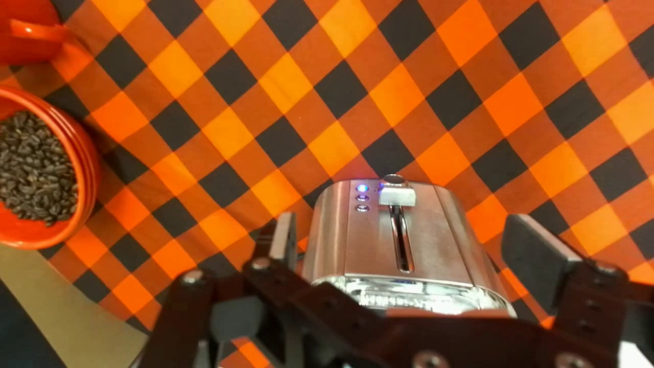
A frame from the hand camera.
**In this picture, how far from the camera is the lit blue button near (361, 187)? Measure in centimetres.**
35.4

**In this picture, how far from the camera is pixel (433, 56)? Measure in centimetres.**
34.4

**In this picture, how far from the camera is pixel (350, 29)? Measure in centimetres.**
34.4

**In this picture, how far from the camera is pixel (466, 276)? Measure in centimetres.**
24.4

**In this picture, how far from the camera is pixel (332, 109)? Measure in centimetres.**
37.0

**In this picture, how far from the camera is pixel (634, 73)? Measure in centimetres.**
33.2

